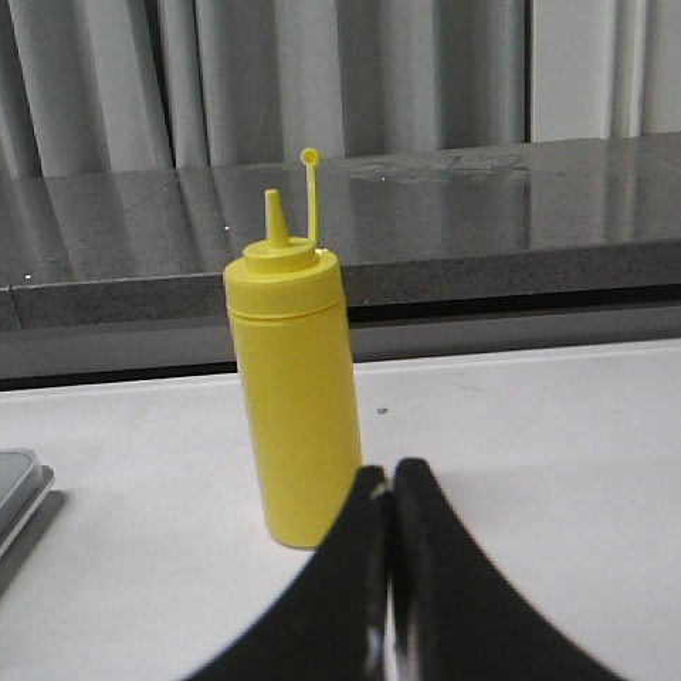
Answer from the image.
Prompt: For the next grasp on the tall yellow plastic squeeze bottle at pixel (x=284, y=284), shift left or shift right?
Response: left

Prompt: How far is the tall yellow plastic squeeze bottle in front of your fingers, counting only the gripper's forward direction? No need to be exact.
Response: 0.22 metres

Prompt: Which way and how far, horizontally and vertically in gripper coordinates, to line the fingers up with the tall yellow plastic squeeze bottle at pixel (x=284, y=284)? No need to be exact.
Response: 0.05 metres left, 0.03 metres down

